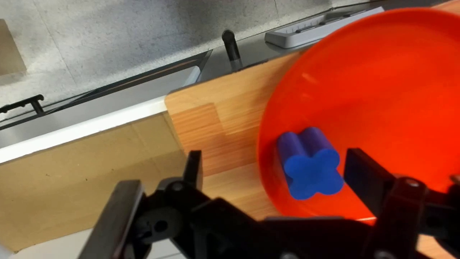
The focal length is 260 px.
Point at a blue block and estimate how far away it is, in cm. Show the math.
Pixel: (310, 168)
Opposite edges: (303, 131), (317, 193)
Size in the image = √((317 - 303)² + (193 - 131)²) = 64 px
Actual size ≈ 4.6 cm
Depth = focal length × actual size / size in the image = 260 × 4.6 / 64 = 18.7 cm
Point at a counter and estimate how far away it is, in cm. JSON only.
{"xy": [230, 122], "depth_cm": 20.9}
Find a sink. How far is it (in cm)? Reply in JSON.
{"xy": [82, 130], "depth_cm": 22.8}
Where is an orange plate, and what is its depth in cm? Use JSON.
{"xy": [395, 108], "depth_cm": 19.4}
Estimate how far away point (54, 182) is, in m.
0.333
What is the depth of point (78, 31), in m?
0.732
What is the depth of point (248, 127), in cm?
21.1
